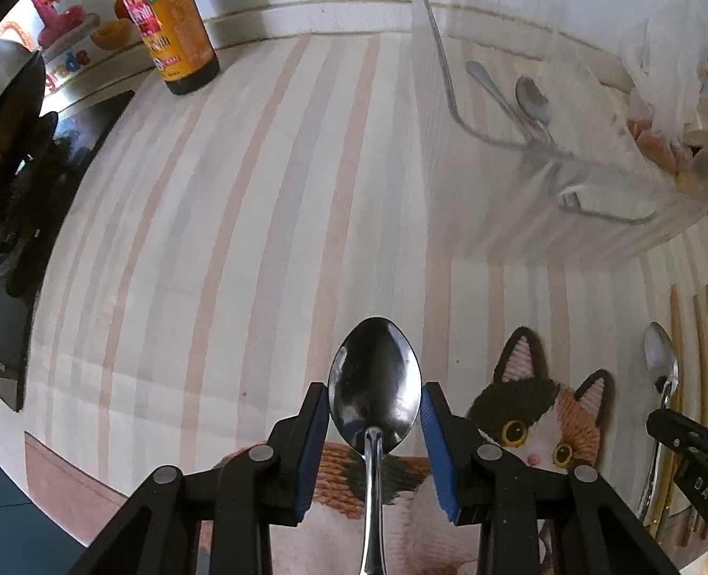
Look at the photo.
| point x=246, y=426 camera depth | 0.168 meters. |
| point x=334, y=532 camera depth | 0.145 meters. |
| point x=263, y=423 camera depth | 0.168 meters. |
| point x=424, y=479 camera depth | 0.154 meters. |
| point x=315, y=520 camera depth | 0.147 meters. |
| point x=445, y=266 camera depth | 0.197 meters. |
